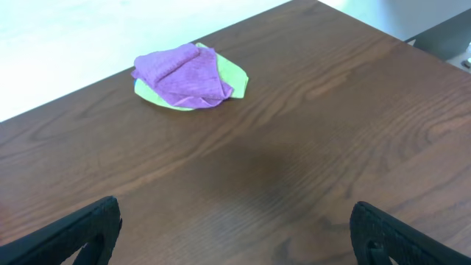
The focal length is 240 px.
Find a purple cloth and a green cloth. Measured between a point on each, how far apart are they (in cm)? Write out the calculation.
Purple cloth: pixel (177, 71), depth ≈ 45.2 cm
Green cloth: pixel (232, 74), depth ≈ 48.5 cm
Gap in the image plane ≈ 10.5 cm
Depth gap = 48.5 − 45.2 = 3.3 cm
Distance = √(gap in the image plane² + depth gap²) = √(10.5² + 3.3²) = 11.0 cm
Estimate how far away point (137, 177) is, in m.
0.402
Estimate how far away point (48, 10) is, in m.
0.490
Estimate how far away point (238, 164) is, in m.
0.390
